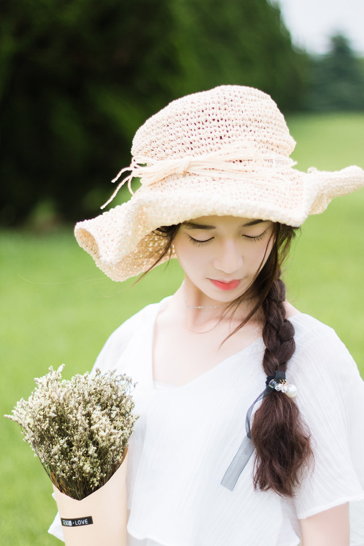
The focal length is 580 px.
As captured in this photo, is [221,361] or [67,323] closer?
[221,361]

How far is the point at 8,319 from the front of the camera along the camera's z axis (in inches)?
243

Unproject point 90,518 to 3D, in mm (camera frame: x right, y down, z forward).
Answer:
(-221, 594, 1407)

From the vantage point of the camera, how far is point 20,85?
8.37 metres

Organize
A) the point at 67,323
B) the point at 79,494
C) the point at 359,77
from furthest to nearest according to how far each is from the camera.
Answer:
the point at 359,77 > the point at 67,323 > the point at 79,494

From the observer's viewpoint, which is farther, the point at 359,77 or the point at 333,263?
the point at 359,77

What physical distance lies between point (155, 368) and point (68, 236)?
8183 millimetres

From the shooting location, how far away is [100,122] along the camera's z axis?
8586mm

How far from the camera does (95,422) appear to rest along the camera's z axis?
138cm

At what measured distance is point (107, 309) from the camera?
650cm

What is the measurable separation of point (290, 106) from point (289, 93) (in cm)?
93

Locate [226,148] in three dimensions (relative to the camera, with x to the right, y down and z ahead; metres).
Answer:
(0.11, -0.31, 1.43)

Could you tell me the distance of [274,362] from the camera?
4.91 ft

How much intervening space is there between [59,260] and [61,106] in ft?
7.38

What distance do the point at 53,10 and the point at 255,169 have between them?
7155mm

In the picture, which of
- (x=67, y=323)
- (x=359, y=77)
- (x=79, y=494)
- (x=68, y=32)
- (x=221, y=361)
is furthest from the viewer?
(x=359, y=77)

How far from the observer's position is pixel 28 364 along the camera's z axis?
504 centimetres

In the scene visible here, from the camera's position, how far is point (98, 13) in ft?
25.8

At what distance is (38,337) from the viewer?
570cm

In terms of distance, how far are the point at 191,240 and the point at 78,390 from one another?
480 millimetres

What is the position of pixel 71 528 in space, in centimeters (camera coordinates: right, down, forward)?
(-27, 62, 142)

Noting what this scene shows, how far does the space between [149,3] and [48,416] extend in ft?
25.2

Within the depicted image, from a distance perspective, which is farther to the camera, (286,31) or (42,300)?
(286,31)
